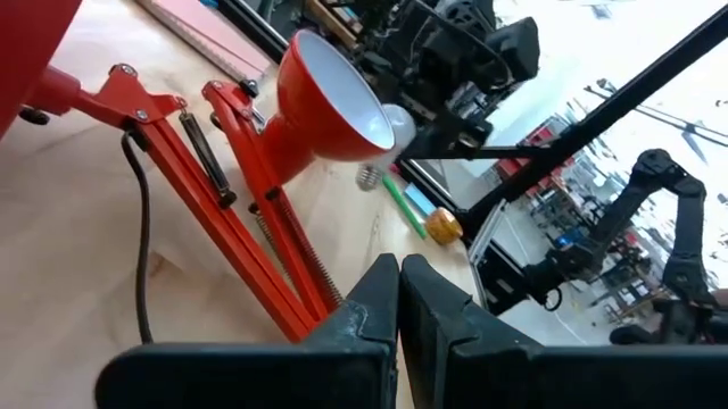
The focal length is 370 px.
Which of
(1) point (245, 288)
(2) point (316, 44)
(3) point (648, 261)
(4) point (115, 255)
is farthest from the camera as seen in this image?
(3) point (648, 261)

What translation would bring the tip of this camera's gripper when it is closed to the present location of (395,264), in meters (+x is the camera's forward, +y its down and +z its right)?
(-0.013, -0.004, -0.003)

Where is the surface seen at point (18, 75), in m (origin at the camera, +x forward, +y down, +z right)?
(0.142, -0.052, -0.136)

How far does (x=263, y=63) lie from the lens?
58.6 centimetres

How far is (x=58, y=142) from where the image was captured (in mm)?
239

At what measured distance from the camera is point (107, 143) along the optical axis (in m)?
0.27

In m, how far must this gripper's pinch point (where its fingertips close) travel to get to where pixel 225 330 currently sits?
0.17

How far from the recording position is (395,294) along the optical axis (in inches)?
3.07

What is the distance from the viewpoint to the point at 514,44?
1.296 ft

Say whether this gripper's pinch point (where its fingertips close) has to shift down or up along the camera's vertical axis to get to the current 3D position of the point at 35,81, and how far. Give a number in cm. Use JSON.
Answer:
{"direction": "up", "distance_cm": 7.0}

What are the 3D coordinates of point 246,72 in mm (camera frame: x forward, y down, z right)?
(507, -188, -167)

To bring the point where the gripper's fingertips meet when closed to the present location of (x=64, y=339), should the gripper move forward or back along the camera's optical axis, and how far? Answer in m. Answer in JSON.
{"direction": "forward", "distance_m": 0.062}

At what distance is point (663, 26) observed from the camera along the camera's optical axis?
3.23 metres

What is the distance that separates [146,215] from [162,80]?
0.646ft

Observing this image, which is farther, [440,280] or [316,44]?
[316,44]

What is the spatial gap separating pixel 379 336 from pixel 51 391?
177 mm

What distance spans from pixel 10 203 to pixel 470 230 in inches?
26.72

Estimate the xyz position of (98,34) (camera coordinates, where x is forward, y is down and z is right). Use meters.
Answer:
(0.345, -0.164, -0.254)

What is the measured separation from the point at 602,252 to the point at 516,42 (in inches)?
21.35

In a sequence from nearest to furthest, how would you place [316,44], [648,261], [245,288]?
[245,288] < [316,44] < [648,261]

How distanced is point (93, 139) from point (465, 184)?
3890mm

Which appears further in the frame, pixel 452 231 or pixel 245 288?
pixel 452 231

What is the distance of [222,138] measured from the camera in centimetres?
37.7

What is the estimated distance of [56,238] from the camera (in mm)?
198

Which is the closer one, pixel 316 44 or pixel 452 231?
pixel 316 44

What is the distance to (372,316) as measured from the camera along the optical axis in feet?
0.22

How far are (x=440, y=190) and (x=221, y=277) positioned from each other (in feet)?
1.98
